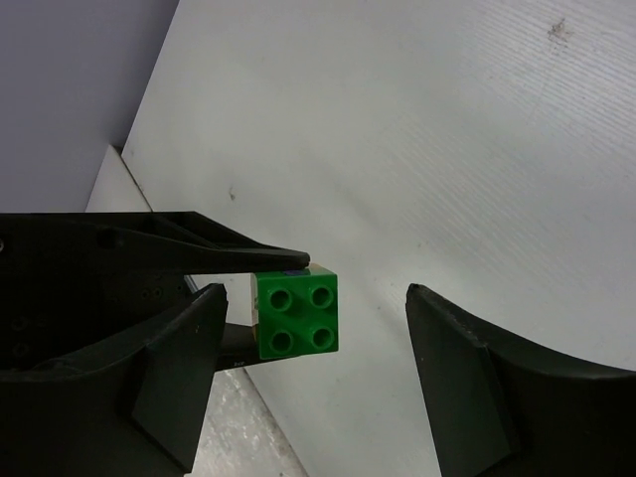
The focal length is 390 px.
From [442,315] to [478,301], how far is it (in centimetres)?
21.1

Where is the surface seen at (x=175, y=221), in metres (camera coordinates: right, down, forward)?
(-0.070, -0.008, 0.197)

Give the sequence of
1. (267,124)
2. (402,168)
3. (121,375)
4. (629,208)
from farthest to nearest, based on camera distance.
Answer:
(267,124), (402,168), (629,208), (121,375)

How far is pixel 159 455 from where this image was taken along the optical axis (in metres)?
0.090

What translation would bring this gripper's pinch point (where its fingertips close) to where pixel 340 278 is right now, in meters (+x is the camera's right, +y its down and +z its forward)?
(0.025, 0.019, 0.228)

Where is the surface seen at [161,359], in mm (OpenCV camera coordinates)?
(-36, 29, 91)

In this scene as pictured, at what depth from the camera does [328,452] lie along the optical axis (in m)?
0.385

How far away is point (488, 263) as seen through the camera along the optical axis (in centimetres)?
29.1

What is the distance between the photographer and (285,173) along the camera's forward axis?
0.422 metres

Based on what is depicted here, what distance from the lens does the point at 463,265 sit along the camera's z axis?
0.303 metres

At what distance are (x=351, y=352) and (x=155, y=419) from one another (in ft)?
0.977

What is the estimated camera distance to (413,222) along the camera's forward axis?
32.9 cm

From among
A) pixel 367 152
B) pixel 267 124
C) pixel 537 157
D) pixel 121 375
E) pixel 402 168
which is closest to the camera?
pixel 121 375

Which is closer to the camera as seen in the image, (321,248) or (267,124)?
(321,248)

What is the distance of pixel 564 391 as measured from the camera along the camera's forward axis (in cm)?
5.3

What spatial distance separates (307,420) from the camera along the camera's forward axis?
0.403 m

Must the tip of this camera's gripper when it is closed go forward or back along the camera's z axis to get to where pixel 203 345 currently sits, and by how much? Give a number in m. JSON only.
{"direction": "back", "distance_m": 0.027}

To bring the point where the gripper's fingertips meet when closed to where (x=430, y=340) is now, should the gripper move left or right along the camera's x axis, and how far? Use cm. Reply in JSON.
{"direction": "right", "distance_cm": 3.5}

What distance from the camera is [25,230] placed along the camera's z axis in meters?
0.133

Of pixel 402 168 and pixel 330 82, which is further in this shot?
pixel 330 82

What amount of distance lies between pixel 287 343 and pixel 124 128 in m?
0.669

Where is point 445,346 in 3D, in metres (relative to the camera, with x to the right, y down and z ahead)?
(0.035, 0.029, 0.103)

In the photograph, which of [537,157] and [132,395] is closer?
[132,395]

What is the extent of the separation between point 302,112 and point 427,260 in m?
0.201

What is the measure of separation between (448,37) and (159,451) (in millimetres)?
335

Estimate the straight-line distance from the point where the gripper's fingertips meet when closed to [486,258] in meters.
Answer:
0.192

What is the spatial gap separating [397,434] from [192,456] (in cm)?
27.3
